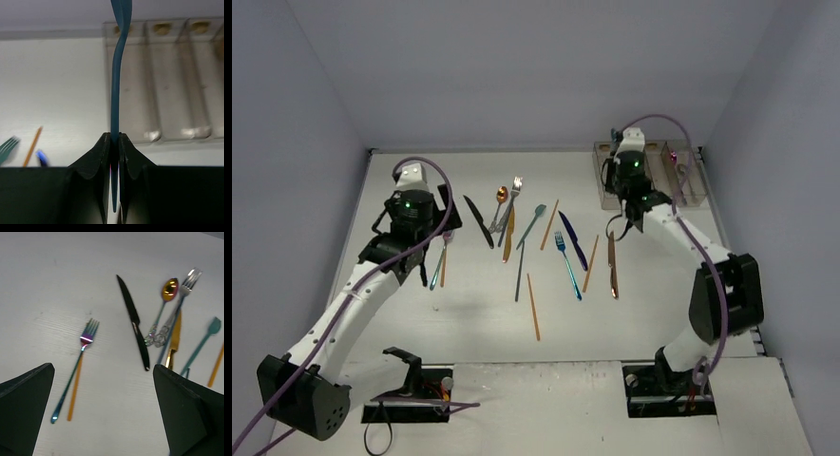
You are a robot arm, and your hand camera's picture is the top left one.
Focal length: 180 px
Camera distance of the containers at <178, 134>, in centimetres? 33.9 centimetres from the camera.
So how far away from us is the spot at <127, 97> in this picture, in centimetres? That's 36.3 centimetres.
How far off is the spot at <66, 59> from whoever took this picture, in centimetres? 39.1 centimetres from the camera.
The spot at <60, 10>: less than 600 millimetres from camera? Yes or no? yes
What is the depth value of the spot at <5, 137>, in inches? It's about 13.4 inches away.
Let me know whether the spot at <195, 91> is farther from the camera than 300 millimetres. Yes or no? yes
